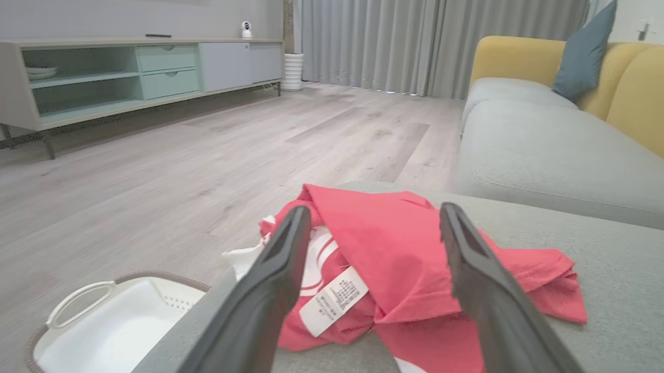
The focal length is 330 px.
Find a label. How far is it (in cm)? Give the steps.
Pixel: (342, 293)
Endpoints: (305, 325), (360, 278)
Size in the image = √((360 - 305)² + (325 - 278)²) = 72 px
Actual size ≈ 5.6 cm
Depth = focal length × actual size / size in the image = 330 × 5.6 / 72 = 25.7 cm
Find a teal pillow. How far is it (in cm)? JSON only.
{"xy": [576, 81], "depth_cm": 173.3}
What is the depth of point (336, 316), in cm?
25.1
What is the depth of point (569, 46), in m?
1.952
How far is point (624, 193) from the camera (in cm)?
65.4
